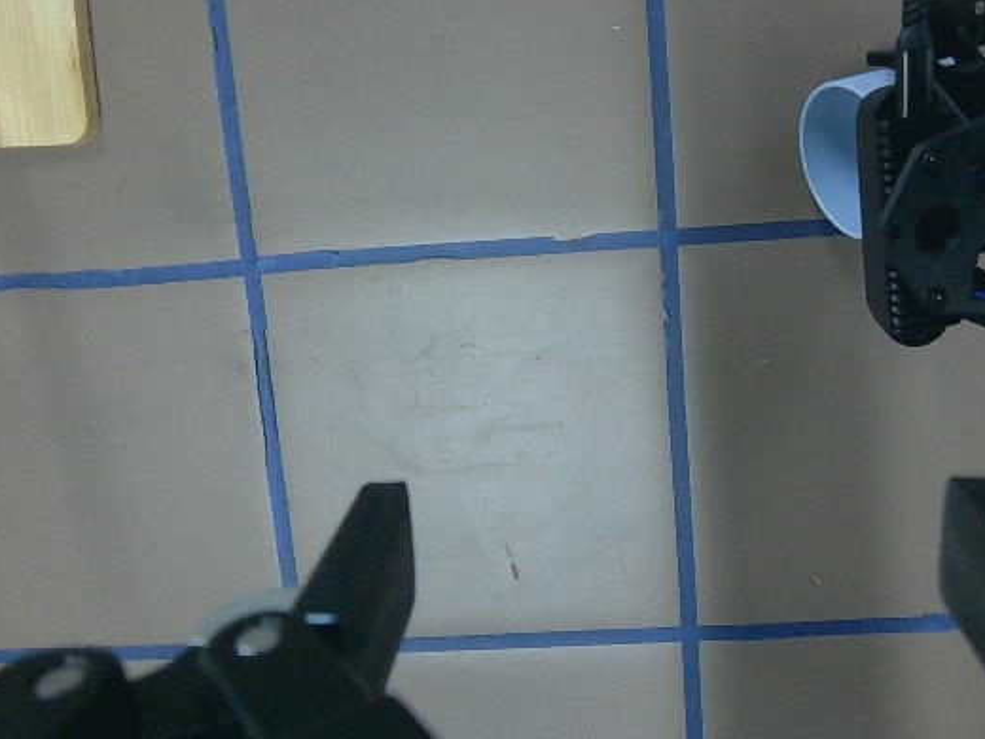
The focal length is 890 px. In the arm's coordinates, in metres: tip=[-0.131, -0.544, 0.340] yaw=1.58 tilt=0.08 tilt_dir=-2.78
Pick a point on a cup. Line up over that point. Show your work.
Cup: at (832, 144)
Spot straight below the gripper: (665, 273)
Gap right in the image ≈ 0.084 m
Gap up in the image ≈ 0.068 m
Image right, in the arm's axes = (cos(yaw), sin(yaw)) = (cos(1.58), sin(1.58)) = (-0.009, 1.000)
Image up, in the arm's axes = (-sin(yaw), cos(yaw)) = (-1.000, -0.009)
Move = gap right × image right + gap up × image up = 0.084 × (-0.009, 1.000) + 0.068 × (-1.000, -0.009) = (-0.069, 0.083) m
New position = tip + move = (-0.131, -0.544) + (-0.069, 0.083) = (-0.200, -0.461) m
Distance to move = √((-0.069)² + 0.083²) = 0.108 m
Already lined up (within 0.02 m)? 0.108 ≥ 0.02, so no
